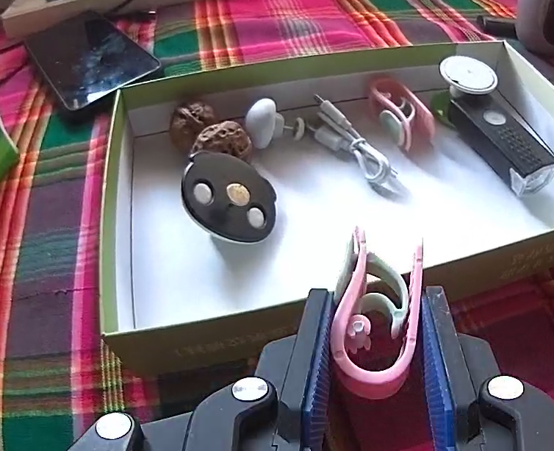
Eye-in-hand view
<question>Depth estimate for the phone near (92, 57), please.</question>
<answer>Around 30.3 cm.</answer>
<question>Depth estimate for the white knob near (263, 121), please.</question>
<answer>Around 22.1 cm.</answer>
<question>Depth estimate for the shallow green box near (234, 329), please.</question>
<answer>Around 14.6 cm.</answer>
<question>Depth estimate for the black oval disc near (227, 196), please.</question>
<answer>Around 19.0 cm.</answer>
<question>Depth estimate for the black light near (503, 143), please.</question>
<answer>Around 20.3 cm.</answer>
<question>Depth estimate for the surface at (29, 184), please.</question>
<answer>Around 23.5 cm.</answer>
